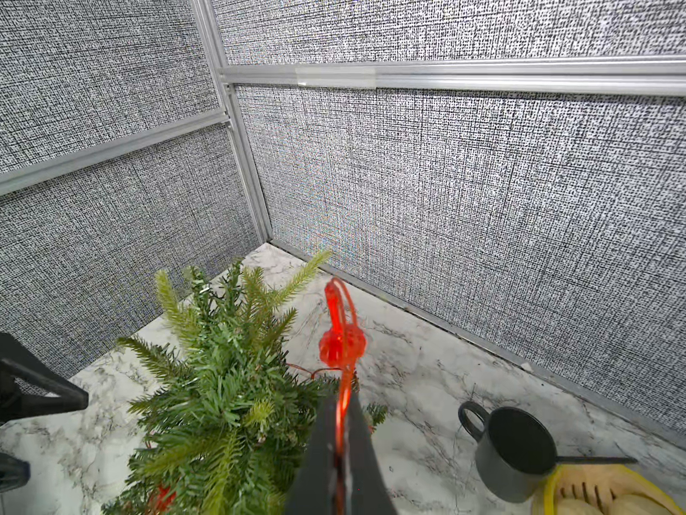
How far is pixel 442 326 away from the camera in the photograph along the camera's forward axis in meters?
0.657

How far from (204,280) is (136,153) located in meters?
0.609

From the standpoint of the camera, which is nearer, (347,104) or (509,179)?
(509,179)

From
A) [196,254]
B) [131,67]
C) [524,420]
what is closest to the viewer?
[524,420]

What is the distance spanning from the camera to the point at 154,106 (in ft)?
2.182

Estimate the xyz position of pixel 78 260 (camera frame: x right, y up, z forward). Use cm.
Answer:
(-60.6, -0.7, 65.1)

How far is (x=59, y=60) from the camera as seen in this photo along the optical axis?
0.530 metres

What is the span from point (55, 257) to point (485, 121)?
2.882 feet

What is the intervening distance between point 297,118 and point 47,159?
1.667 ft

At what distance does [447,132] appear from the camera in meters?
0.464

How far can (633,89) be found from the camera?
304mm

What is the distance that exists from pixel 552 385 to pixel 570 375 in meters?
0.035

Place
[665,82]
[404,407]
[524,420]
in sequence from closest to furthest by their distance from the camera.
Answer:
1. [665,82]
2. [524,420]
3. [404,407]

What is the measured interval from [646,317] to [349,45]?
0.599 metres

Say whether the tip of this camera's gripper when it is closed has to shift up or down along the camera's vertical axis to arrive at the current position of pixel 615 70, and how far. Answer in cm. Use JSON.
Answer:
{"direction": "up", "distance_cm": 23.8}

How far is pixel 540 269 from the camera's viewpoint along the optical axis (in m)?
0.468

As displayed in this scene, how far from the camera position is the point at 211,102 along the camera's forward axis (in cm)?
75.6

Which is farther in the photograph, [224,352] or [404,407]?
[404,407]

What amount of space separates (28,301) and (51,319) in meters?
0.060

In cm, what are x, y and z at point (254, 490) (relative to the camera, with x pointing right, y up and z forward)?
(-6.8, -16.5, 22.2)

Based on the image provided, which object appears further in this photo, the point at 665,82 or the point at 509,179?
the point at 509,179

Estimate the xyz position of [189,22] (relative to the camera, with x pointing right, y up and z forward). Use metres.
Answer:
(-0.364, 0.518, 0.663)

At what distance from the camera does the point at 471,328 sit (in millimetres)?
633

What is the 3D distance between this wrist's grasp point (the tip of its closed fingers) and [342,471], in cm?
2.2

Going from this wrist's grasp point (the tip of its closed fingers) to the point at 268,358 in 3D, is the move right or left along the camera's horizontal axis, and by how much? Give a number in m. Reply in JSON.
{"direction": "left", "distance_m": 0.062}

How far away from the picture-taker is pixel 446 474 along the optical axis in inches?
18.01

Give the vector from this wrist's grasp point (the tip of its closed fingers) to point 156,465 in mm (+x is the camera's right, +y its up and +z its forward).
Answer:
(-127, -84, 101)
